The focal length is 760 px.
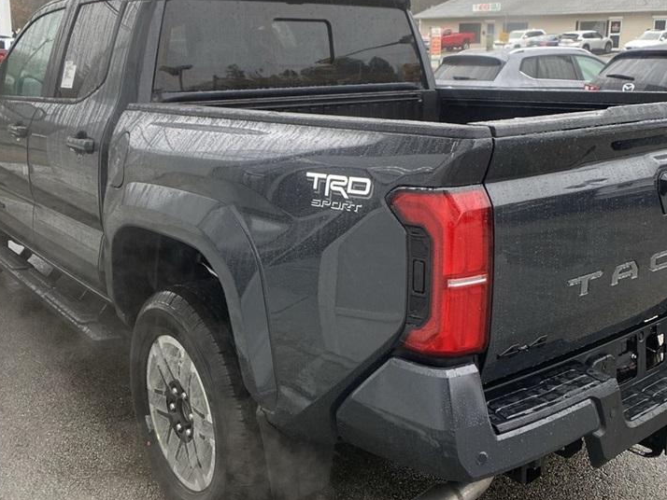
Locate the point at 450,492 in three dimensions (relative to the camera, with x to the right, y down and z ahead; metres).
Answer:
(0.34, 0.70, 2.21)

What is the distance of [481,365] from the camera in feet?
6.72

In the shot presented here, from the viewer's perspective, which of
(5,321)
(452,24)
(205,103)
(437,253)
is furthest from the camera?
(452,24)

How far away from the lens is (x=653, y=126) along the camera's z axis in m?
2.28

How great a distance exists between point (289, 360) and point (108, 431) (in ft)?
5.79

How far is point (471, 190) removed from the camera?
74.7 inches

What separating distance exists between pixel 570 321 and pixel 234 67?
79.1 inches

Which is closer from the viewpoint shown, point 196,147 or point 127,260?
point 196,147

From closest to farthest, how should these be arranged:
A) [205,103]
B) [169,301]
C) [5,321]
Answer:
[169,301] → [205,103] → [5,321]

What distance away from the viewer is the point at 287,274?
7.39ft

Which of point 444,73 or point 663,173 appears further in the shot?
point 444,73

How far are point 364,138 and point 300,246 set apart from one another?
0.37 meters

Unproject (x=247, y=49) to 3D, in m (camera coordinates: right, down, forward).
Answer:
(-0.40, -0.93, 3.50)

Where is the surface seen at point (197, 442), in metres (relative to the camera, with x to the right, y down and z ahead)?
(-0.50, 0.71, 2.87)

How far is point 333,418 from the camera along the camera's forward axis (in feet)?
7.39

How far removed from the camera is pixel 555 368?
2295 mm

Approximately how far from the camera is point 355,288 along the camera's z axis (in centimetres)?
207

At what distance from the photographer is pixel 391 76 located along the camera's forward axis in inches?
159

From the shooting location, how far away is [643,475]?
327 cm

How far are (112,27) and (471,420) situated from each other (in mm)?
2500

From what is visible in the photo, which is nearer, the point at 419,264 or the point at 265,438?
the point at 419,264

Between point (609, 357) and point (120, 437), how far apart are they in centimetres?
231

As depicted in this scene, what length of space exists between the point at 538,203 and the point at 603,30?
178 feet
